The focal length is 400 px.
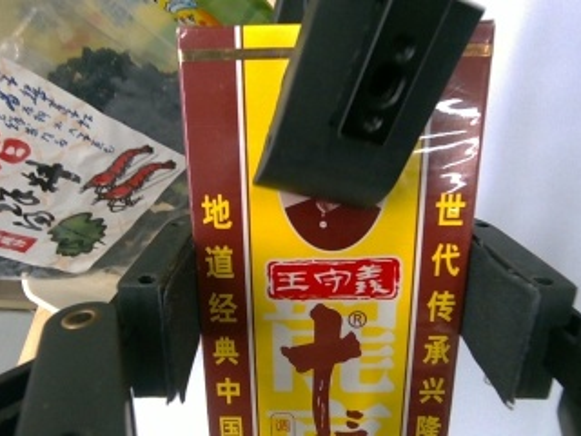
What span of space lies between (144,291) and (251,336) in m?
0.027

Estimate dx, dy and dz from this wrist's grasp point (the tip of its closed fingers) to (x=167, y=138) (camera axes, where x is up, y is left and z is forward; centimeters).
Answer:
(4.5, 6.6, 7.3)

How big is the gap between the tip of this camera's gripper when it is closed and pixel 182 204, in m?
0.131

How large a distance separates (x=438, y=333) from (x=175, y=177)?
0.161 meters

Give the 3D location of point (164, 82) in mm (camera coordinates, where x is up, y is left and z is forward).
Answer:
(60, 56, 173)

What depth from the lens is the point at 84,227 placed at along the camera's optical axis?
20.2 centimetres

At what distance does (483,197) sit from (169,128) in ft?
0.539

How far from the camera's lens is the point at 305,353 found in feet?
0.269

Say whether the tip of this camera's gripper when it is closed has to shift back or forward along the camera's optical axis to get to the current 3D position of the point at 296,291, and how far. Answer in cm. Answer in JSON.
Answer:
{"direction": "back", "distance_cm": 3.6}

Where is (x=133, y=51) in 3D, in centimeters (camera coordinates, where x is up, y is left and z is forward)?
(6.9, 6.5, 16.1)

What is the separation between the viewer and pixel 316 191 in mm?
66

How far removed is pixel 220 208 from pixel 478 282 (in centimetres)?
5.2

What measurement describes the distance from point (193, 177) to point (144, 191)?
14.3 centimetres

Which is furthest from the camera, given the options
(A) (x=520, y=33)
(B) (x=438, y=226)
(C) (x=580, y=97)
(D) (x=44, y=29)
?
(A) (x=520, y=33)

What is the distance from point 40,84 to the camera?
148 mm

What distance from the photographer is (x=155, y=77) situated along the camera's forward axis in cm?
16.9

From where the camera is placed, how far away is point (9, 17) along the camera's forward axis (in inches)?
5.25

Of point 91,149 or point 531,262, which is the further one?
point 91,149

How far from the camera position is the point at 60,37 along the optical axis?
0.475 ft

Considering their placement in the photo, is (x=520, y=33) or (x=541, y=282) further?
(x=520, y=33)

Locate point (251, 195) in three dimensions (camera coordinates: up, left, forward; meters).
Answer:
(0.004, 0.007, 0.072)

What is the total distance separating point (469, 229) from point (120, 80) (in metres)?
0.149

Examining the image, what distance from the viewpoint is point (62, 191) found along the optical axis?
0.181 m

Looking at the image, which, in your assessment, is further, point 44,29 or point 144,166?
point 144,166

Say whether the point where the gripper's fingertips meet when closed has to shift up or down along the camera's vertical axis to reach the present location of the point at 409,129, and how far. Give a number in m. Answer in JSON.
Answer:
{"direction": "up", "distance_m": 0.021}

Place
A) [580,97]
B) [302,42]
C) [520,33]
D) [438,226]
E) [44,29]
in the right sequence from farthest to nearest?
1. [520,33]
2. [580,97]
3. [44,29]
4. [438,226]
5. [302,42]

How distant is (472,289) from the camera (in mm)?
80
